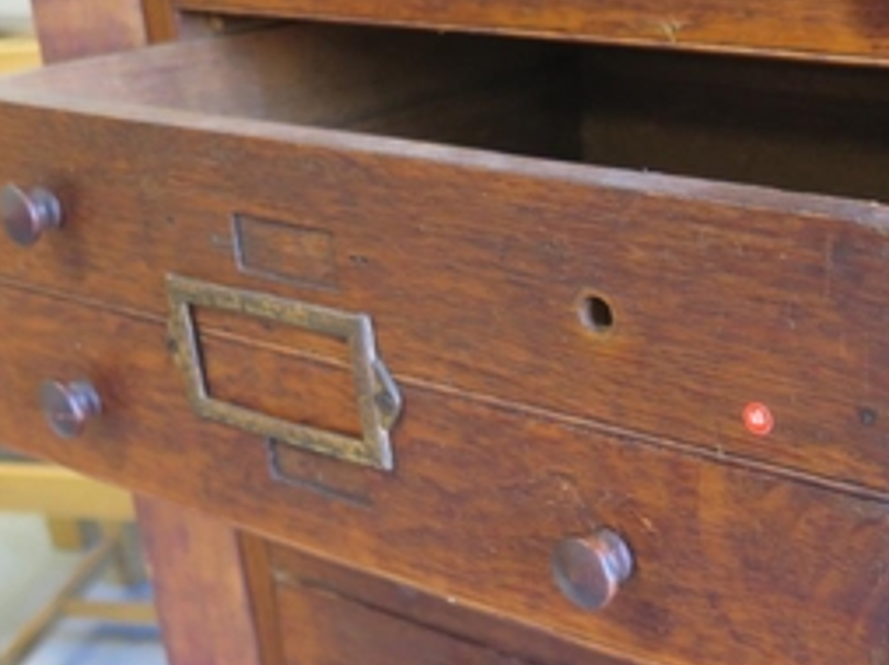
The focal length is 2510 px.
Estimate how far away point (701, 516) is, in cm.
77.2
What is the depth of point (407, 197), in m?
0.791
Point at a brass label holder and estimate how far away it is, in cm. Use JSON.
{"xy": [295, 316], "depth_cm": 83.2}
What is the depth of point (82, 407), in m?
0.915
